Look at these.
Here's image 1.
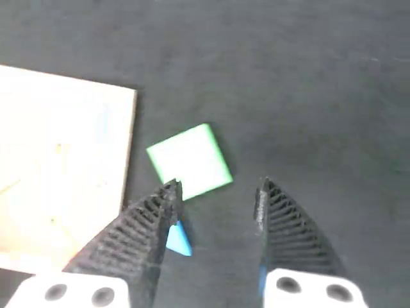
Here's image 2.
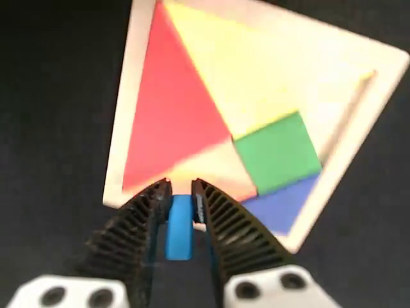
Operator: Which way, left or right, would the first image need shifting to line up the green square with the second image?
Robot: Right.
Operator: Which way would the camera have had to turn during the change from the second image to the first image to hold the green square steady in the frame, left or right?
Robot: Left.
